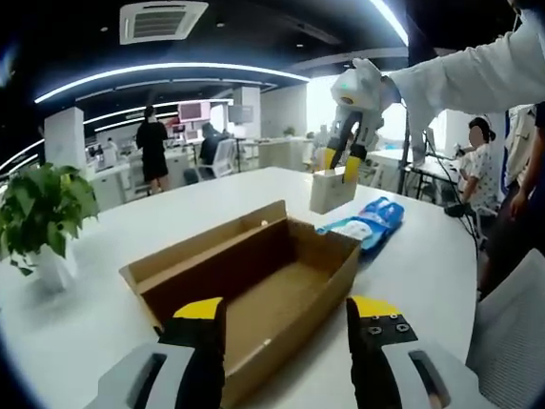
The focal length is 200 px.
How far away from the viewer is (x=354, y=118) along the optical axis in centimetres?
30.6

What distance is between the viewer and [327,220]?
1.832 ft

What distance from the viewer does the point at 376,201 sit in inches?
20.50

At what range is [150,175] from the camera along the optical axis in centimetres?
230.8

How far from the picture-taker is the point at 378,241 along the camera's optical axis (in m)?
0.386

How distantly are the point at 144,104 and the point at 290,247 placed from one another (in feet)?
22.253

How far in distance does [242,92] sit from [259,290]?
6663 mm

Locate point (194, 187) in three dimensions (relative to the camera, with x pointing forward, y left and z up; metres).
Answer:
(0.970, 0.396, 0.089)

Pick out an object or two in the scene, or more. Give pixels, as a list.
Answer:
- white pot (55,271)
- round white table (119,298)

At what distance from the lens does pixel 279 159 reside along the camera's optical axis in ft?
14.225

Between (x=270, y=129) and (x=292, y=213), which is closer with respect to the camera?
(x=292, y=213)

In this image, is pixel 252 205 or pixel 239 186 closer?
pixel 252 205

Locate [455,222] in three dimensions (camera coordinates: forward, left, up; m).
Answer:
(0.467, -0.617, -0.055)

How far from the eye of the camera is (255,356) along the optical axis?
0.442 feet

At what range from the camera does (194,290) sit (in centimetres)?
25.4

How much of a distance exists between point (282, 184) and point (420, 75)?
0.743 metres

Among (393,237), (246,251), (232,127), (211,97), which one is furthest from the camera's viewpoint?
(211,97)

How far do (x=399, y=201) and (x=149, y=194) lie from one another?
292.8 centimetres
